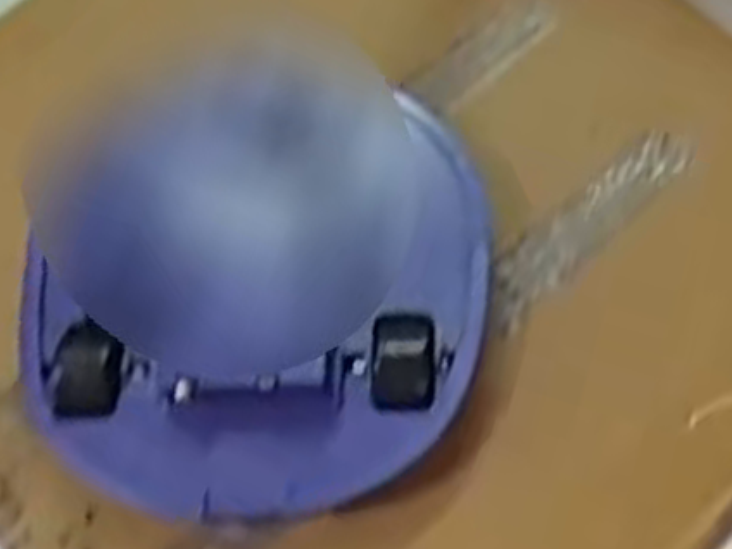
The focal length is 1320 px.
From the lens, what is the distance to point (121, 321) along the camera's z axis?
1.026 feet

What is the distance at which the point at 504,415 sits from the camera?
308 mm

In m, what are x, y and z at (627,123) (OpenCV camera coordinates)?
(0.067, -0.038, 0.331)

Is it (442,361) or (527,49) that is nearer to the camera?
(442,361)

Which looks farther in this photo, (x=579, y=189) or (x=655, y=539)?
(x=579, y=189)

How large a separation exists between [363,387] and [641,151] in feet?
0.31

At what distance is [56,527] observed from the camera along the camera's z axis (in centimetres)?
31.0

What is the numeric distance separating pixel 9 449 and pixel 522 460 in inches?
4.62

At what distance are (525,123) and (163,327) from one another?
104mm

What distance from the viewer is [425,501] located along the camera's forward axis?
303mm

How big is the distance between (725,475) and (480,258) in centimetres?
7.3

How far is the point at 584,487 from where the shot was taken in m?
0.30

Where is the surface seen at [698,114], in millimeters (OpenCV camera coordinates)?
(85, -41, 331)

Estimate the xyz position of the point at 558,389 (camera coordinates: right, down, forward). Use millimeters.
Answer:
(45, 27, 309)

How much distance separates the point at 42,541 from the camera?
1.019 feet

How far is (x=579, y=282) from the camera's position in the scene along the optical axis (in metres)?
0.32

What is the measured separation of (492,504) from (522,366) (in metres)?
0.03

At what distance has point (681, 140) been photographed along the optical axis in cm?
32.9

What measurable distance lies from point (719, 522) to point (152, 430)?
0.414 ft

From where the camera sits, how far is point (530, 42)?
0.34 m
